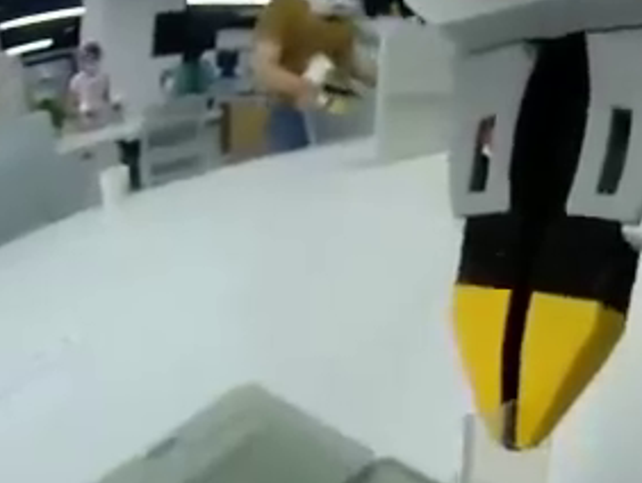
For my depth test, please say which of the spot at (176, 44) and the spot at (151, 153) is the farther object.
the spot at (176, 44)
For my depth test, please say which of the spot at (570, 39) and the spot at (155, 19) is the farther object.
the spot at (155, 19)
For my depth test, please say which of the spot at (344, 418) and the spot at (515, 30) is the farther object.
the spot at (344, 418)
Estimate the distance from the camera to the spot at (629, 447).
roughly 269 millimeters
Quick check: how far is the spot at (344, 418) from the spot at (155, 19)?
roughly 3837 millimeters
